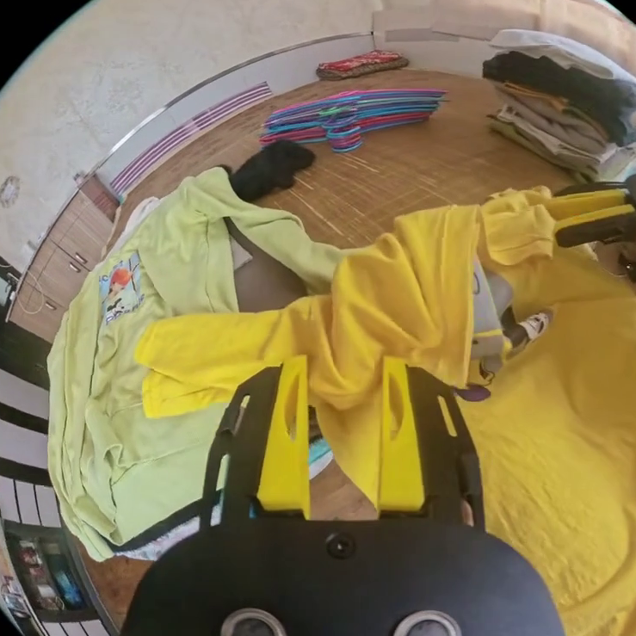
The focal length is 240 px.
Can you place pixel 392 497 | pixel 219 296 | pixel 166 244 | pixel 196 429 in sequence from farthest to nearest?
pixel 166 244 > pixel 219 296 > pixel 196 429 > pixel 392 497

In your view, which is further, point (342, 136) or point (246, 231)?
point (342, 136)

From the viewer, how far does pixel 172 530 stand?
23.0 centimetres

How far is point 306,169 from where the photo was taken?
1.645 ft

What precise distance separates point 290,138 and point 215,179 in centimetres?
31.4

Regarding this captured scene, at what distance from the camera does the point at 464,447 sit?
0.063m

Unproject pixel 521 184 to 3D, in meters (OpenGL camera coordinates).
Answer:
(0.348, 0.259, -0.304)

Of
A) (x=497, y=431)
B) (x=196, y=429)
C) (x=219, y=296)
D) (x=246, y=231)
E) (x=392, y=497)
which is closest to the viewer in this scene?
(x=392, y=497)

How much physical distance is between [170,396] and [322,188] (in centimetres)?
41.8

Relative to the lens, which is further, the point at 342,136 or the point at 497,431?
the point at 342,136

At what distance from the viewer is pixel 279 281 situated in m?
0.289

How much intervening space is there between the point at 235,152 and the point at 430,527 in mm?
1076

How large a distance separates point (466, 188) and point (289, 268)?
31.4 centimetres

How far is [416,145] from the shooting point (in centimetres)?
44.7

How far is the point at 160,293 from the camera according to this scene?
1.103 ft

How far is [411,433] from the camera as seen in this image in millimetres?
71

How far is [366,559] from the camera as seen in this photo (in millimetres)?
35

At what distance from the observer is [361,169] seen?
0.434 meters

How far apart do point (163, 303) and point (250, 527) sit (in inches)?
15.12

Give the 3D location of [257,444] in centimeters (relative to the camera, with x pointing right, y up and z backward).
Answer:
(-2.1, -4.1, -7.2)

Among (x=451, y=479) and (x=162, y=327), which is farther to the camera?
(x=162, y=327)

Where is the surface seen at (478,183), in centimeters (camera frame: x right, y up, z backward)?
(26.0, 24.1, -32.6)

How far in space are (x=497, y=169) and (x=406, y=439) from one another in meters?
0.530
